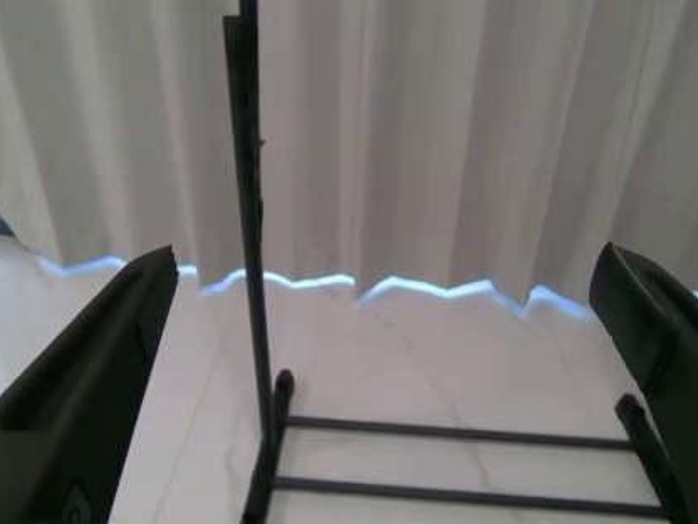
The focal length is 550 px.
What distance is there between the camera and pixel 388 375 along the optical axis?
47.84 inches

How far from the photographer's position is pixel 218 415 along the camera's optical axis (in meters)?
1.09

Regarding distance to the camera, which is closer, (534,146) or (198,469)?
(198,469)

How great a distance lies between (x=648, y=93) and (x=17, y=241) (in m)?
1.73

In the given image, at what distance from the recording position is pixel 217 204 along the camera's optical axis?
54.87 inches

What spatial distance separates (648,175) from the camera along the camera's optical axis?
4.295 feet

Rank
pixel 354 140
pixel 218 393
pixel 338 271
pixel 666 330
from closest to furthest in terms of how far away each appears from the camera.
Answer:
1. pixel 666 330
2. pixel 218 393
3. pixel 354 140
4. pixel 338 271

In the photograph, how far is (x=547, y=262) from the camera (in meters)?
1.43

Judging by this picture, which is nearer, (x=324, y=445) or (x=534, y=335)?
(x=324, y=445)

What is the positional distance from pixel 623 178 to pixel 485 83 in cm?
40.1

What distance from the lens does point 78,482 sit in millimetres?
134

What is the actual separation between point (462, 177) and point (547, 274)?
0.37 m

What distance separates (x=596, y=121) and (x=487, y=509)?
87.4cm

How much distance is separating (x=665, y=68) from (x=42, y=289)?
1586 mm

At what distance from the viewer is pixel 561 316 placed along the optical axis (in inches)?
56.32

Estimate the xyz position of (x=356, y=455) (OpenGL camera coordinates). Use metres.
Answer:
(0.016, -0.367, -1.020)

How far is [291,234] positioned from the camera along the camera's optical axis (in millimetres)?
1433

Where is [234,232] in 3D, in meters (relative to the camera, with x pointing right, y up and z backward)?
(-0.302, 0.077, -1.445)

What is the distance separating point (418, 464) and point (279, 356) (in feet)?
1.34

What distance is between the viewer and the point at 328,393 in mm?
1157

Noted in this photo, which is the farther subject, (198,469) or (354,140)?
(354,140)

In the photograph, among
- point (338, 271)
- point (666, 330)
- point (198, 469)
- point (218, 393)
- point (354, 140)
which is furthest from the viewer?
point (338, 271)

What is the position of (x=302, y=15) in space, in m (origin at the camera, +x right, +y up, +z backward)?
(-0.097, 0.527, -1.178)
